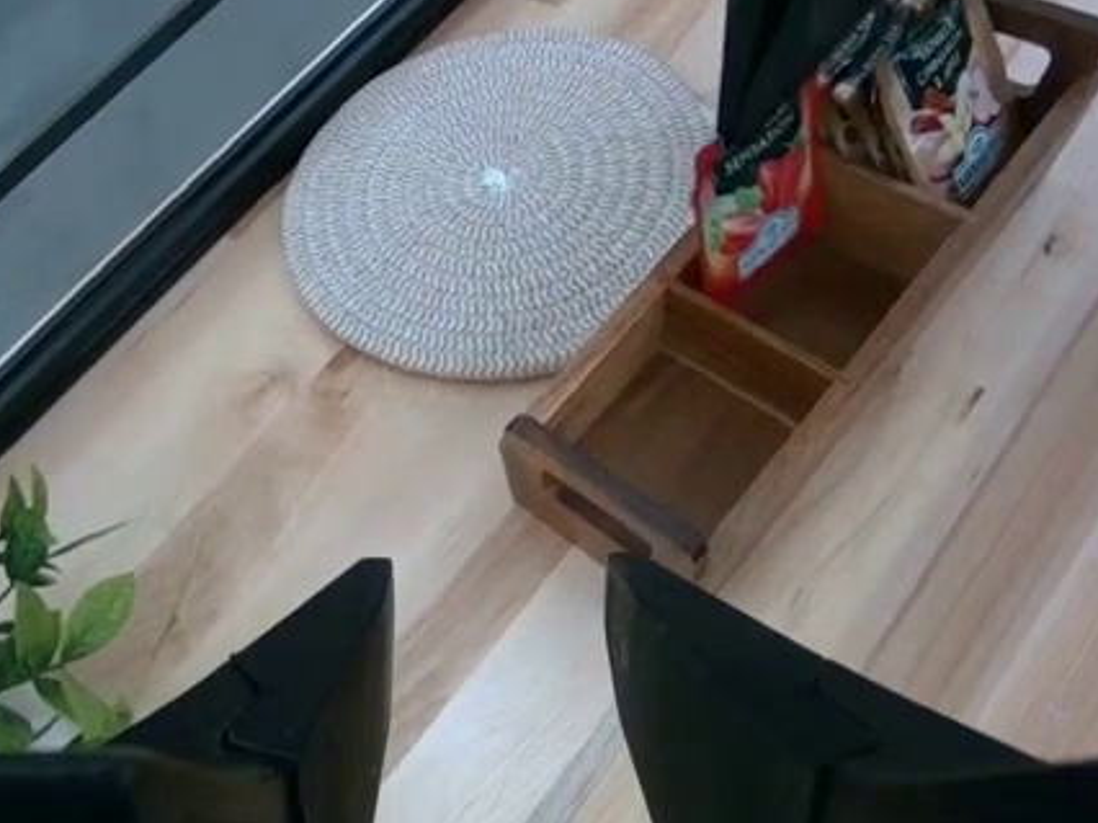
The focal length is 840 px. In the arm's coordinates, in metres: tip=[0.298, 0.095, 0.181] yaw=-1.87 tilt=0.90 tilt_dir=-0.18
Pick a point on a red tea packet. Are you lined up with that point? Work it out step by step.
Red tea packet: at (751, 199)
Where the gripper would land if it went straight down: (550, 806)
Gap right in the picture ~ 0.082 m
Gap up in the picture ~ 0.173 m
Picture right, in the arm's axes = (cos(yaw), sin(yaw)) = (cos(-1.87), sin(-1.87)) = (-0.295, -0.956)
Picture up, in the arm's axes = (-sin(yaw), cos(yaw)) = (0.956, -0.295)
Move = gap right * picture right + gap up * picture up = 0.082 * (-0.295, -0.956) + 0.173 * (0.956, -0.295) = (0.141, -0.129) m
Target = tip + move = (0.298, 0.095) + (0.141, -0.129) = (0.439, -0.034) m
Length of the move = sqrt(0.141**2 + (-0.129)**2) = 0.191 m
Lined up (within 0.02 m)? 0.191 >= 0.02, so no
